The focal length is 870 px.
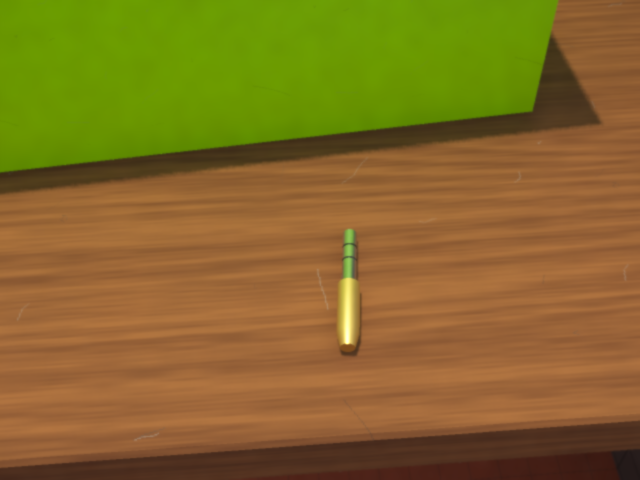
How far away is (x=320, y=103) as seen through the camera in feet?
1.390

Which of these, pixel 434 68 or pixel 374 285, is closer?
pixel 374 285

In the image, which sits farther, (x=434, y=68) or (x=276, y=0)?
(x=434, y=68)

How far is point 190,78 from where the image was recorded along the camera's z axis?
1.312 feet

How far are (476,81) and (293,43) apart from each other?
0.315ft

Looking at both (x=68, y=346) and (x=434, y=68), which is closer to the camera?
(x=68, y=346)

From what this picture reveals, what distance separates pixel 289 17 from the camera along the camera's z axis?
15.11 inches

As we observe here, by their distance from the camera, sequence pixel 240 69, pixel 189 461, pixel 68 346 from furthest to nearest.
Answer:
pixel 240 69 > pixel 68 346 > pixel 189 461

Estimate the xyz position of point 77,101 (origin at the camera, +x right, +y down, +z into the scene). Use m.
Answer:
(-0.111, -0.063, 0.399)

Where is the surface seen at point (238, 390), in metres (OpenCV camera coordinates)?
(-0.032, 0.059, 0.346)

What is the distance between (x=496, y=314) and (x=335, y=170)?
0.109 m

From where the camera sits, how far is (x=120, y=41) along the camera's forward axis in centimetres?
37.9

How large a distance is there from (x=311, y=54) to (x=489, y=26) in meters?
0.084

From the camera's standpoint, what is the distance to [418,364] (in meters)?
0.353

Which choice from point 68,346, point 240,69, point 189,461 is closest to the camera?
point 189,461

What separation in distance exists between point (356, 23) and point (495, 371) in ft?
0.540

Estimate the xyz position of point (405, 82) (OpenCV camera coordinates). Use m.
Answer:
(0.041, -0.076, 0.423)

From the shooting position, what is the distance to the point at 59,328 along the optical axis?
1.199 feet

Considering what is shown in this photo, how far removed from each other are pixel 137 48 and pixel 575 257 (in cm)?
21.4

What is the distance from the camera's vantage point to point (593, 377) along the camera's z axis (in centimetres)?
34.9

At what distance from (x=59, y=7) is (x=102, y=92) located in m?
0.047

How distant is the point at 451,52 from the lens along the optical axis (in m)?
0.413

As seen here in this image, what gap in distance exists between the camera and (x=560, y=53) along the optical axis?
1.593 feet
